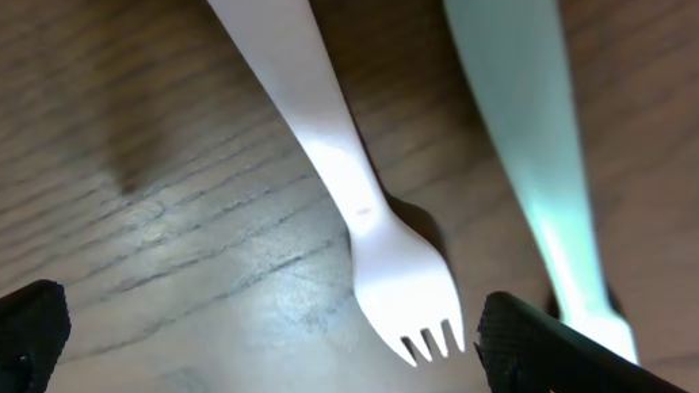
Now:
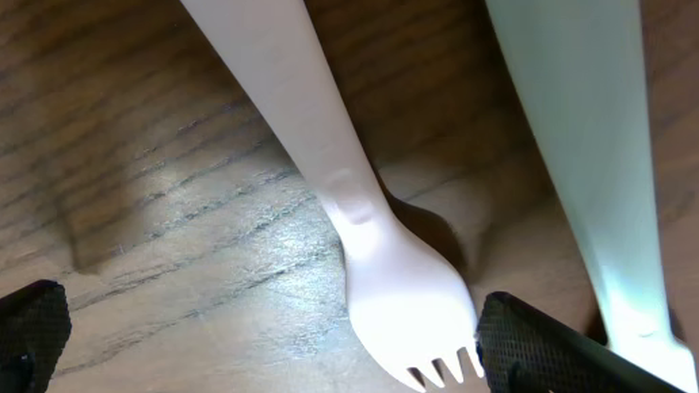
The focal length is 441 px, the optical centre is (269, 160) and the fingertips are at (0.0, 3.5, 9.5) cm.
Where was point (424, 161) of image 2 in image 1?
[414, 166]
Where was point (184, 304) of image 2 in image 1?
[216, 286]
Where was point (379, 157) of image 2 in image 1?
[379, 162]
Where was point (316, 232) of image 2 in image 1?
[327, 223]
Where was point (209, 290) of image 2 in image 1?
[238, 274]
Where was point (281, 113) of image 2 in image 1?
[303, 128]
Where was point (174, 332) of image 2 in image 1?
[204, 312]
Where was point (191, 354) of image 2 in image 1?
[219, 332]
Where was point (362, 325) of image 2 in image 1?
[366, 302]
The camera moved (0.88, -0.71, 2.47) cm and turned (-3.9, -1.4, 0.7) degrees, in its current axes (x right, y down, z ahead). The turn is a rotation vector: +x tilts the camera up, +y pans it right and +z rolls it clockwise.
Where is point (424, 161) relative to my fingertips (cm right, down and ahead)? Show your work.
Same point in image 1: (414, 166)
Lens distortion: small
Without the rotation = (414, 166) rotated by (3.9, 1.4, -0.7) degrees = (426, 134)
Disparity in y = 134 - 161 = -27 px
Pixels from centre = 134 - 160 = -26 px
Depth = (focal length * move down - pixels from centre * move ahead) / disparity = (441 * (-0.71) - (-26) * 2.47) / (-27) = (-313.11 - (-64.22)) / (-27) = -248.89 / (-27) = 9.2 cm
Right of the camera = (x - centre x) * depth / focal length = (424 - 269) * 9.2 / 441 = 3.2 cm
Down from the camera = (y - centre y) * depth / focal length = (161 - 160) * 9.2 / 441 = 0.0 cm
Offset = (right, down, depth) - fingertips = (3.2, 0.0, 9.2) - (0.0, 3.5, 9.5) = (3.2, -3.5, -0.3) cm
Is that point where the fingertips would close? no
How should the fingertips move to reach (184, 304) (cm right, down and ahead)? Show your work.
Same point in image 1: (216, 286)
Lens distortion: small
Without the rotation = (216, 286) rotated by (3.9, 1.4, -0.7) degrees = (229, 254)
Disparity in y = 254 - 304 = -50 px
Pixels from centre = 254 - 160 = 94 px
Depth = (focal length * move down - pixels from centre * move ahead) / disparity = (441 * (-0.71) - 94 * 2.47) / (-50) = (-313.11 - 232.18) / (-50) = -545.29 / (-50) = 10.9 cm
Right of the camera = (x - centre x) * depth / focal length = (184 - 269) * 10.9 / 441 = -2.1 cm
Down from the camera = (y - centre y) * depth / focal length = (304 - 160) * 10.9 / 441 = 3.6 cm
Offset = (right, down, depth) - fingertips = (-2.1, 3.6, 10.9) - (0.0, 3.5, 9.5) = (-2.1, 0.1, 1.4) cm
Is that point where the fingertips would close? maybe
